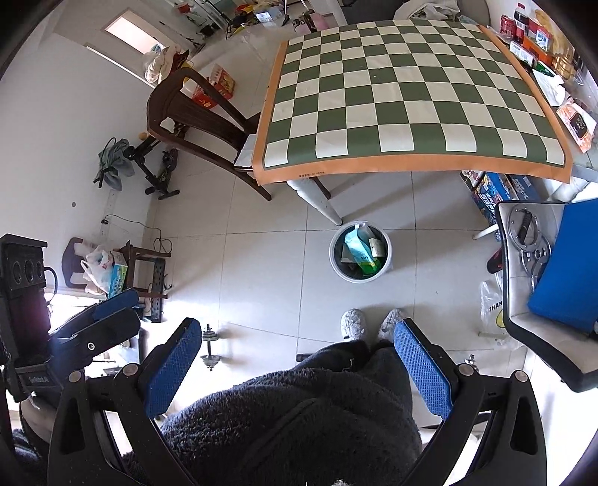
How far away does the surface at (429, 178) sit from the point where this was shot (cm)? 103
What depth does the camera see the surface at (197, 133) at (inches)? 80
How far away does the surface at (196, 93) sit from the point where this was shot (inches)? 72
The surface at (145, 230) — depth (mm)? 1964
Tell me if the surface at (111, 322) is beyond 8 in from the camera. no
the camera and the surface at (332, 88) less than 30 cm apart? no
